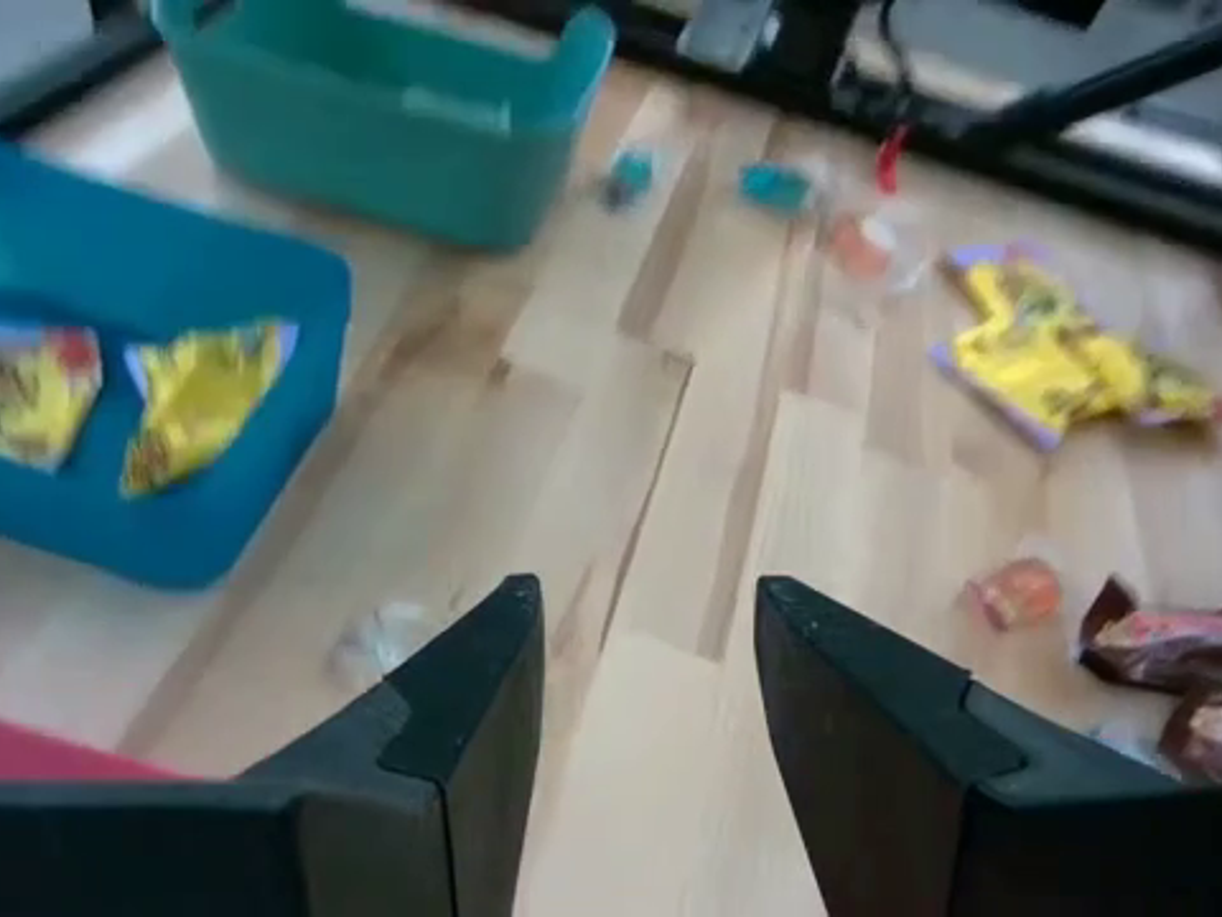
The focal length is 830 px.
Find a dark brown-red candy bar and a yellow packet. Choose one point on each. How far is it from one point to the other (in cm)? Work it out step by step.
Dark brown-red candy bar: pixel (1172, 650), depth ≈ 31.3 cm
Yellow packet: pixel (204, 378), depth ≈ 31.4 cm
Offset in the image plane ≈ 38.5 cm
Depth offset = 31.4 - 31.3 = 0.1 cm
Straight-line distance = sqrt(offset in the image plane^2 + depth offset^2) = sqrt(38.5^2 + 0.1^2) = 38.5 cm
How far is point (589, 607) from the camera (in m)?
0.307
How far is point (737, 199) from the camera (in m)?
0.500
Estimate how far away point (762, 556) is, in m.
0.335
